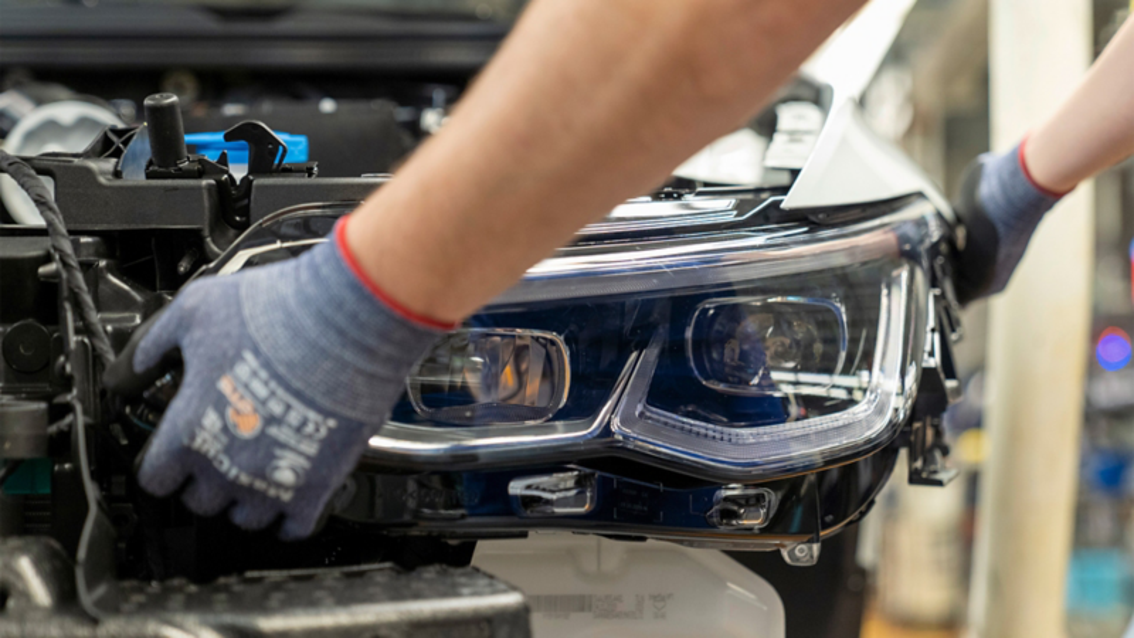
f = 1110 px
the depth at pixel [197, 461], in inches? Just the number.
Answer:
29.1
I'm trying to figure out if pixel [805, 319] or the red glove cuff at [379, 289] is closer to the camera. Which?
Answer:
red glove cuff at [379, 289]
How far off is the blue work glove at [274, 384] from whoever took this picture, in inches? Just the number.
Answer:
27.8
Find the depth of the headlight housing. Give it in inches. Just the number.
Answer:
33.6
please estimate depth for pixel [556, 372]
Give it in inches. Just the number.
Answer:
33.1
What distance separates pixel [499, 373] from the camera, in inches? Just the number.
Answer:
32.9
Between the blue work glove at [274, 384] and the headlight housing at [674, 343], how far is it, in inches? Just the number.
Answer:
12.0
